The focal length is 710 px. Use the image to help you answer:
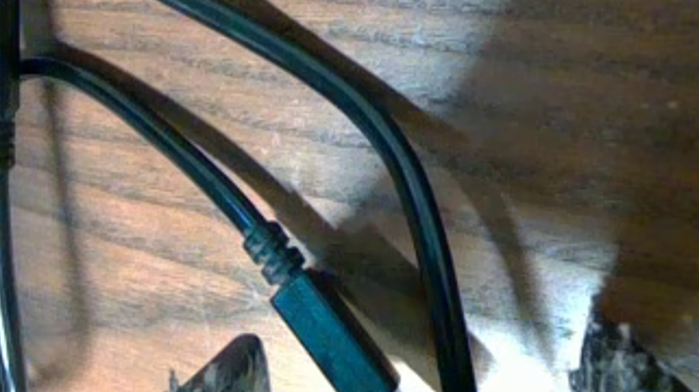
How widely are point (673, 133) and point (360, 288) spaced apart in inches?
2.06

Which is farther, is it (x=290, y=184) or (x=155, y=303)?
(x=155, y=303)

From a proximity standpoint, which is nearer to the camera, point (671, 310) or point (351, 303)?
point (671, 310)

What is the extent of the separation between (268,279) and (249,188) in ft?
0.049

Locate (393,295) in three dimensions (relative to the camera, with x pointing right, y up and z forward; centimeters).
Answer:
(0.7, -1.5, 10.7)

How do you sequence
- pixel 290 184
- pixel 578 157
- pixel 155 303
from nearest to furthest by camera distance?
pixel 578 157 → pixel 290 184 → pixel 155 303

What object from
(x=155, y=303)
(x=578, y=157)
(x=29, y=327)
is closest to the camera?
(x=578, y=157)

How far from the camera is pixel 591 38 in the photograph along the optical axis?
0.078m

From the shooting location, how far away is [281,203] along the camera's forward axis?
0.111 meters

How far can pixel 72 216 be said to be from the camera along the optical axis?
140mm

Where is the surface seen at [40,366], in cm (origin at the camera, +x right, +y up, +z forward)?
(-6.9, -3.8, 16.8)

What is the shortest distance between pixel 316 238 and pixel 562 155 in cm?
4.2

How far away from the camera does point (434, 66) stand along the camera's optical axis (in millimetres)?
89

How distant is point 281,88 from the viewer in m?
0.103

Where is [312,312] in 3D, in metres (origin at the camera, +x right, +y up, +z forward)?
(-0.005, -0.017, 0.105)

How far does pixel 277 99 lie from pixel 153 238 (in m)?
0.042

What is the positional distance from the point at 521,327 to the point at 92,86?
3.09 inches

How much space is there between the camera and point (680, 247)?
0.268 feet

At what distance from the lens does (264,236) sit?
0.108 m

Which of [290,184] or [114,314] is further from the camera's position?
[114,314]

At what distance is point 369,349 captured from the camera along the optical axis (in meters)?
0.105

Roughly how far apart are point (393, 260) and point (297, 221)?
0.017 metres

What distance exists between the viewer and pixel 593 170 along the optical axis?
8.4 centimetres
